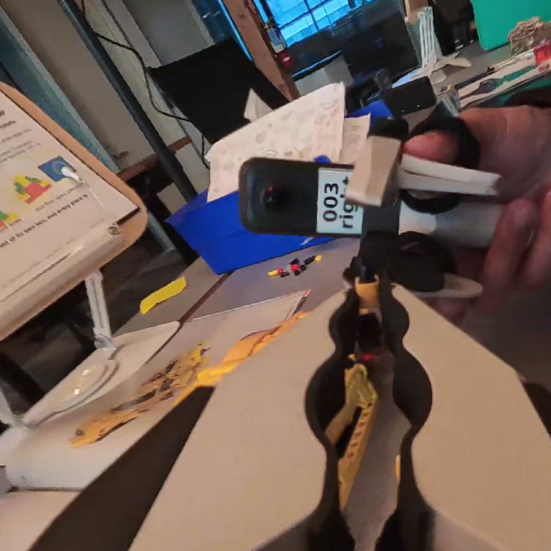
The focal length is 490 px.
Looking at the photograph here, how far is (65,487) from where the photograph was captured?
0.411m

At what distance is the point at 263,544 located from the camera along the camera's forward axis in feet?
0.210

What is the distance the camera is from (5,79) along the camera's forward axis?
184.04 inches

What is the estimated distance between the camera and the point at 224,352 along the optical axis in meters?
0.507

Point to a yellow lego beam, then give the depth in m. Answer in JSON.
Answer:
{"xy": [357, 447], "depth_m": 0.269}

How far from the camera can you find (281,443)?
8.1 centimetres

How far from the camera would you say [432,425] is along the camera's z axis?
3.14 inches

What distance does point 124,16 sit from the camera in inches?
208.86

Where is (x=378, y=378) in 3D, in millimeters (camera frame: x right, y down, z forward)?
(74, 73, 330)

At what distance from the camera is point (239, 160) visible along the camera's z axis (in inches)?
30.48
